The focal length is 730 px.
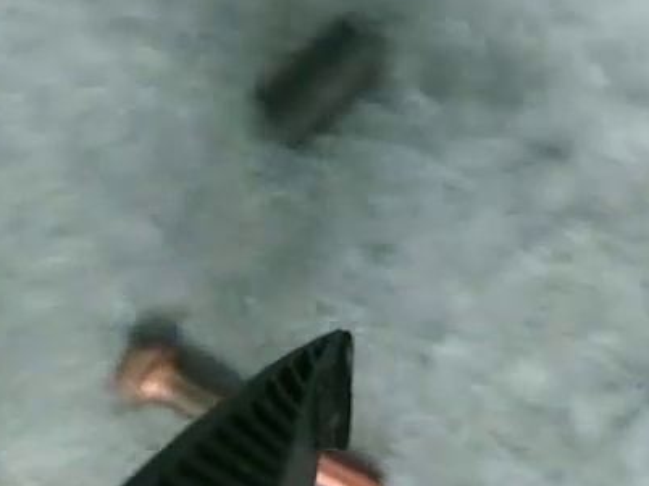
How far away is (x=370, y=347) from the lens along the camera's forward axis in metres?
0.20

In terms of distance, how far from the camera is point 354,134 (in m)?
0.20

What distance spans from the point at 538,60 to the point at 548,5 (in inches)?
0.61

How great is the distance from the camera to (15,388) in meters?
0.21

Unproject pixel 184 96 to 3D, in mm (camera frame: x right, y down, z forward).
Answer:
(-38, -41, 206)

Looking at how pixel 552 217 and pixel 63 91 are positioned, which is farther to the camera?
pixel 63 91

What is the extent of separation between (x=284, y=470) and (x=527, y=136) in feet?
0.41

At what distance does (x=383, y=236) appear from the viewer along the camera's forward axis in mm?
197

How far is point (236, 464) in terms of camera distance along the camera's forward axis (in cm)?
9.8

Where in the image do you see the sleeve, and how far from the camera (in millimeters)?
(317, 79), 186 millimeters

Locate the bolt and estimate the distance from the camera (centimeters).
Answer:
[170, 385], 19.3 centimeters

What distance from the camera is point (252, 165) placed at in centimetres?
20.3

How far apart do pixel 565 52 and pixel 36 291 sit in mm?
158

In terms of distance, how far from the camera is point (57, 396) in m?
0.21

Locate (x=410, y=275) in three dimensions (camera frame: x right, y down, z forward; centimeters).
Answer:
(2.3, 0.9, 19.5)

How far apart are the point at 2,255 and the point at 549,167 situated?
0.15 metres

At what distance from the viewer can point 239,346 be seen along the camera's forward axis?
0.661 feet

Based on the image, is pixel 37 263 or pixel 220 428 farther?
pixel 37 263

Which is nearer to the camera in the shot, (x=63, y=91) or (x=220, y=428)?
(x=220, y=428)
